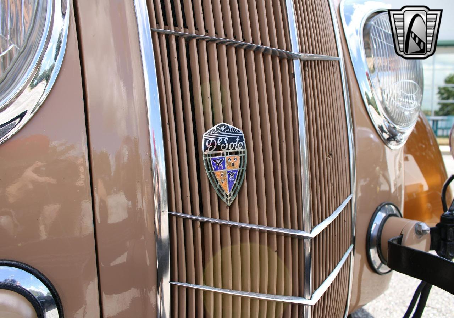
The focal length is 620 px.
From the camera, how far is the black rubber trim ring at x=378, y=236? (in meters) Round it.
around 1.07 meters

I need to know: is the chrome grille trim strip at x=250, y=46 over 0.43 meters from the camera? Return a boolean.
true

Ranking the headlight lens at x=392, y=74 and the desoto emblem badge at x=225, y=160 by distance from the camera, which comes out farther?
the headlight lens

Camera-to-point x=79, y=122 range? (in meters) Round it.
around 0.78 meters

